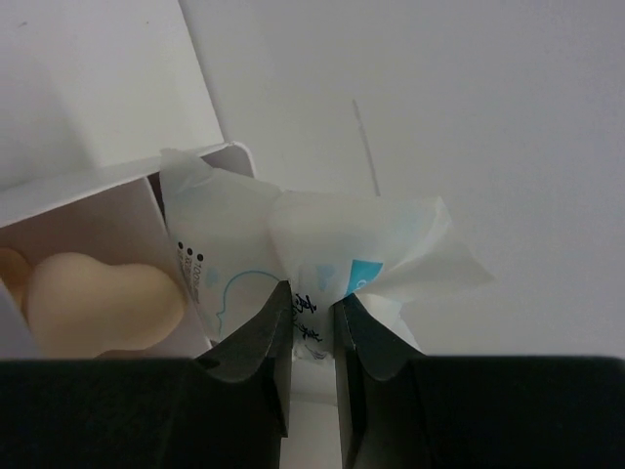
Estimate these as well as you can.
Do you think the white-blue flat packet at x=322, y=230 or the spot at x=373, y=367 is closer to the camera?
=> the spot at x=373, y=367
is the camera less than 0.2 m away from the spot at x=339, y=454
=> no
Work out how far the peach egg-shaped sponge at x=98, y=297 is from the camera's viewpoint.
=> 0.130 m
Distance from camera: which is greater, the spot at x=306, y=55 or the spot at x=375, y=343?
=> the spot at x=306, y=55
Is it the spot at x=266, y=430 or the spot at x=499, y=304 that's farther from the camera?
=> the spot at x=499, y=304
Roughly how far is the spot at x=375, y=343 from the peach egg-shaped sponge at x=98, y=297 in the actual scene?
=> 0.098 m
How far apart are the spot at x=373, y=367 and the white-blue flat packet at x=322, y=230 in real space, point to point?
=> 0.060 m
